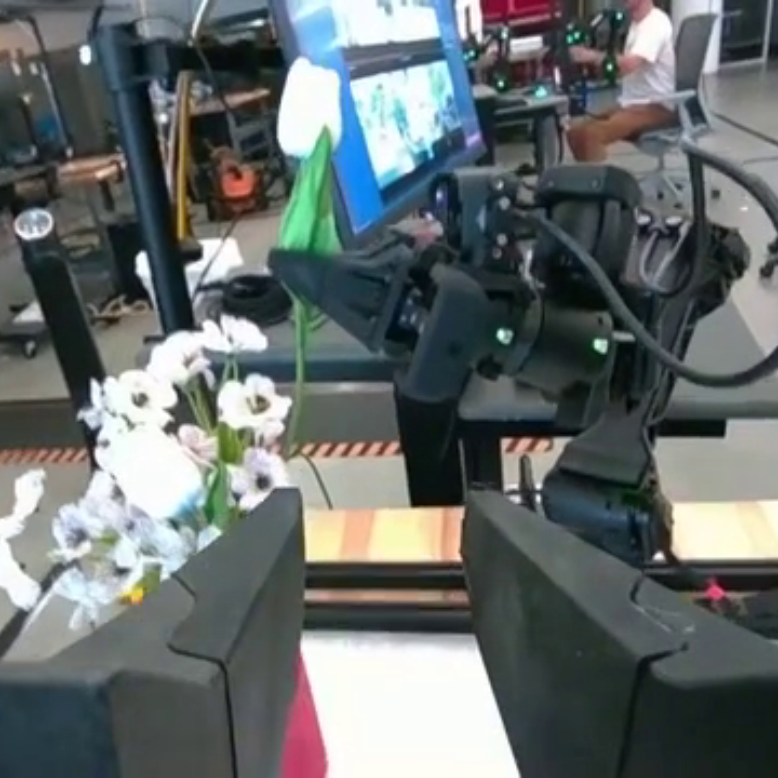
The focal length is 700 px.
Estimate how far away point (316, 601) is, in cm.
65.1
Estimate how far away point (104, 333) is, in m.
3.917
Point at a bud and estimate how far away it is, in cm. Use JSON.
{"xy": [314, 98], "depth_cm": 36.2}
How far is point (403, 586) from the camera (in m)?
0.652
